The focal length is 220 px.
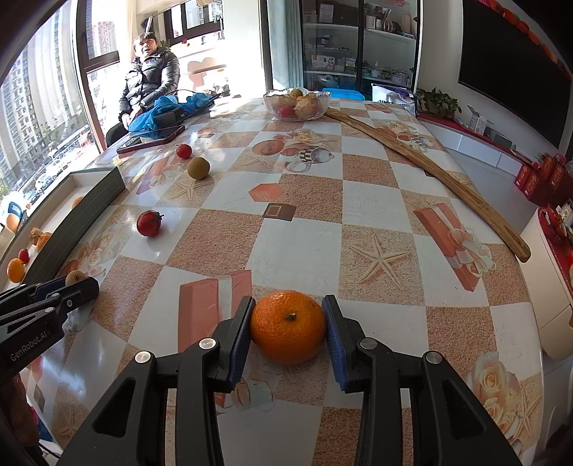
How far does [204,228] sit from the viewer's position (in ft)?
0.57

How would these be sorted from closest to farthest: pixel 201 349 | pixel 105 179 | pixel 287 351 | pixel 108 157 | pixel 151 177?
1. pixel 201 349
2. pixel 287 351
3. pixel 105 179
4. pixel 151 177
5. pixel 108 157

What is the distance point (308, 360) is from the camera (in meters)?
0.11

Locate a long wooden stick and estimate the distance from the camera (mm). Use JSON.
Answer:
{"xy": [430, 169], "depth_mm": 221}

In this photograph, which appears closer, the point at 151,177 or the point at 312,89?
the point at 151,177

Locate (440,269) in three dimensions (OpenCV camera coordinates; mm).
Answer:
(115, 19, 140)

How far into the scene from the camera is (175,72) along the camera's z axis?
95.8 cm

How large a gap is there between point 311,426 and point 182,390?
0.235 feet

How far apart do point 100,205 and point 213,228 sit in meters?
0.18

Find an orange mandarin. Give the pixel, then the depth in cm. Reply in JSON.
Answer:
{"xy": [288, 326], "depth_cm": 9.1}

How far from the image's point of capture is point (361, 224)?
17.2cm

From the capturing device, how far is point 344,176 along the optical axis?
0.720 ft

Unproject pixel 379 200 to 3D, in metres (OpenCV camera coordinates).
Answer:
(0.085, -0.042, 0.193)

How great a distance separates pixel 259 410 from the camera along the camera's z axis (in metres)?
0.09

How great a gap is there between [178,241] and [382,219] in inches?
6.78

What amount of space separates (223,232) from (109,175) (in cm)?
19.8

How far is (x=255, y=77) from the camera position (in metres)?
1.19

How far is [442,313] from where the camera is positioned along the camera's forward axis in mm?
117

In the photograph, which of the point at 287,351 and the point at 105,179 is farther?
the point at 105,179
